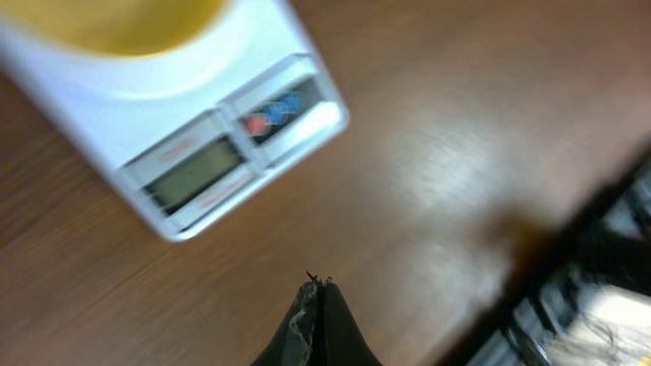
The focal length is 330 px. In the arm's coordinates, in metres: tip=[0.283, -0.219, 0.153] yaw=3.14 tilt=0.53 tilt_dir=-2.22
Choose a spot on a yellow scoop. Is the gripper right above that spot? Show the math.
Yellow scoop: at (109, 26)
Where the gripper would land: (252, 218)
Offset right in the picture ≈ -0.079 m
Offset up in the picture ≈ 0.111 m
Picture right, in the arm's axes = (cos(yaw), sin(yaw)) = (cos(3.14), sin(3.14)) = (-1.000, 0.002)
Picture up, in the arm's axes = (-sin(yaw), cos(yaw)) = (-0.002, -1.000)
Move = offset right × picture right + offset up × picture up = -0.079 × (-1.000, 0.002) + 0.111 × (-0.002, -1.000) = (0.079, -0.111) m
Goal = tip + move = (0.283, -0.219) + (0.079, -0.111) = (0.362, -0.330) m
Length of the move = √(0.079² + (-0.111)²) = 0.136 m
Lined up (within 0.02 m)? 0.136 ≥ 0.02, so no
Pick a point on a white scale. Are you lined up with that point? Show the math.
White scale: at (190, 121)
Where the gripper would land: (252, 218)
Offset right in the picture ≈ -0.041 m
Offset up in the picture ≈ 0.068 m
Picture right, in the arm's axes = (cos(yaw), sin(yaw)) = (cos(3.14), sin(3.14)) = (-1.000, 0.002)
Picture up, in the arm's axes = (-sin(yaw), cos(yaw)) = (-0.002, -1.000)
Move = offset right × picture right + offset up × picture up = -0.041 × (-1.000, 0.002) + 0.068 × (-0.002, -1.000) = (0.041, -0.068) m
Goal = tip + move = (0.283, -0.219) + (0.041, -0.068) = (0.324, -0.287) m
Length of the move = √(0.041² + (-0.068)²) = 0.079 m
Lined up (within 0.02 m)? 0.079 ≥ 0.02, so no
